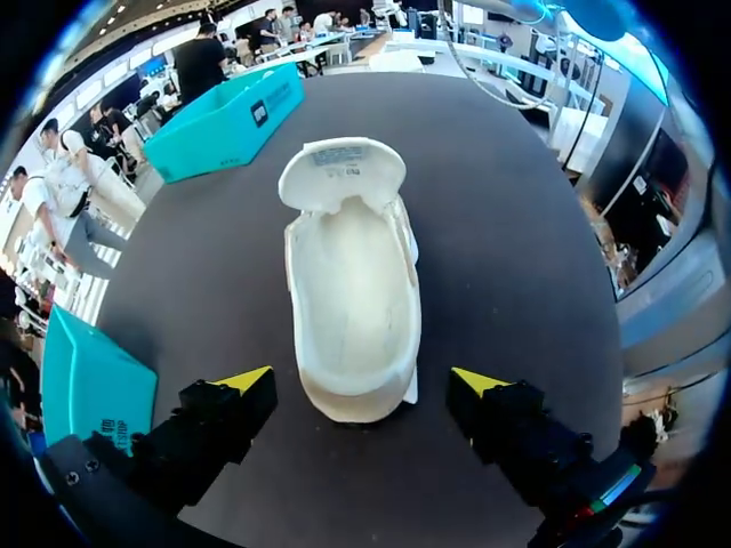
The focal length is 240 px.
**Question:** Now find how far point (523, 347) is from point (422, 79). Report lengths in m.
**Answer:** 0.845

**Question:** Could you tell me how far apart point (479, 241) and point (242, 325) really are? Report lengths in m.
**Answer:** 0.302

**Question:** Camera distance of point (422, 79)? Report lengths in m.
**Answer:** 0.591

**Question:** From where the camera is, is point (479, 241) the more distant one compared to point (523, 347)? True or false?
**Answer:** True

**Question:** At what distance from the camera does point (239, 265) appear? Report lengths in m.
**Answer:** 0.291

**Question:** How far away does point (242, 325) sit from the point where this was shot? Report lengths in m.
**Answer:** 0.252

